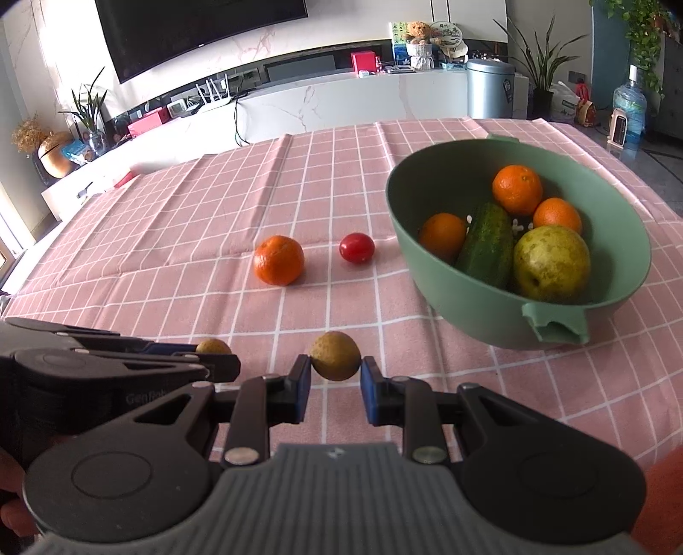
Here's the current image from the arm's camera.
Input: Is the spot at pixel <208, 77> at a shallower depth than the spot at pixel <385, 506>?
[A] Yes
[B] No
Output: [B]
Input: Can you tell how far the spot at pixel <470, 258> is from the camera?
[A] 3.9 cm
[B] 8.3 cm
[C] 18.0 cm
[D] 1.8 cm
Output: [C]
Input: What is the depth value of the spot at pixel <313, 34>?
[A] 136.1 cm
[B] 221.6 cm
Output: [A]
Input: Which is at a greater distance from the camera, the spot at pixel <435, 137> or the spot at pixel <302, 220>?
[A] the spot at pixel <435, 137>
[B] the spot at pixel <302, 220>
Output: [A]
